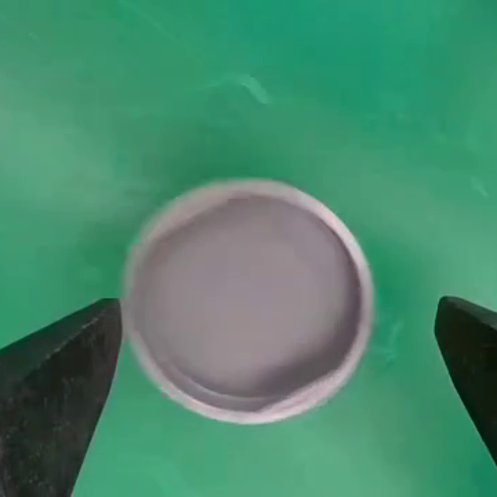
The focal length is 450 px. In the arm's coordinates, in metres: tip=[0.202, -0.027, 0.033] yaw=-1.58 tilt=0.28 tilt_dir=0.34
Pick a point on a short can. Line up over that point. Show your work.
Short can: pixel (249, 298)
Going straight down, the gripper lands at: (291, 300)
Error right in the picture ≈ -0.012 m
Error up in the picture ≈ 0.001 m
Picture right, in the arm's axes = (cos(yaw), sin(yaw)) = (cos(-1.58), sin(-1.58)) = (-0.009, -1.000)
Picture up, in the arm's axes = (-sin(yaw), cos(yaw)) = (1.000, -0.009)
Move = error right × picture right + error up × picture up = -0.012 × (-0.009, -1.000) + 0.001 × (1.000, -0.009) = (0.001, 0.012) m
Target = tip + move = (0.202, -0.027) + (0.001, 0.012) = (0.203, -0.015) m
Length of the move = √(0.001² + 0.012²) = 0.012 m
Lined up already (within 0.02 m)? 0.012 < 0.02, so yes
